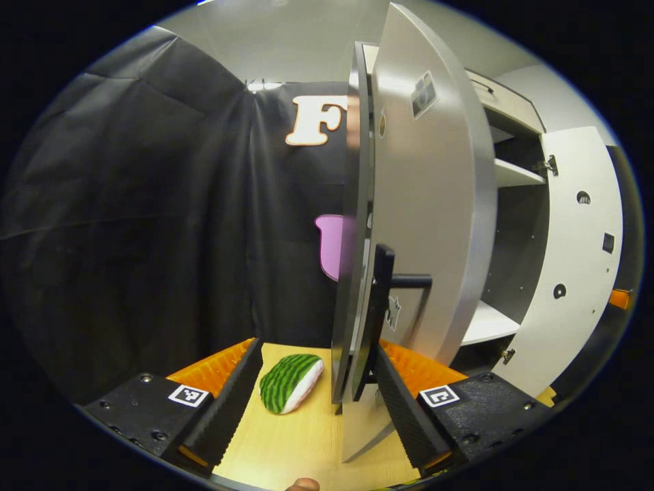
- Say whether the spot at [316, 102] sits closer to the lens than the watermelon slice located at [290, 382] does. (yes/no)
- No.
- Say whether the spot at [301, 147] sits closer to the lens than the spot at [159, 263] does. (yes/no)
- No.
- Say whether the spot at [307, 91] sits closer to the lens than the spot at [157, 340] does. (yes/no)
- No.
- Between the spot at [159, 263] and the watermelon slice located at [290, 382], how far is it? Answer in a sentence.
- The distance separating the watermelon slice located at [290, 382] and the spot at [159, 263] is roughly 21 in.
- Quick check: how far is the spot at [316, 102] from the spot at [307, 91]? Answer in a sentence.
- Taking depth into account, the spot at [316, 102] and the spot at [307, 91] are 4 in apart.
- Please determine how far apart the spot at [227, 266] and the spot at [301, 147] are. Answer in a sentence.
- From the spot at [227, 266] to the spot at [301, 147] it is 25 in.
- what is distance of the spot at [294, 115] to the camera
Answer in a sentence.
- The photo places the spot at [294, 115] at a depth of 31 in.
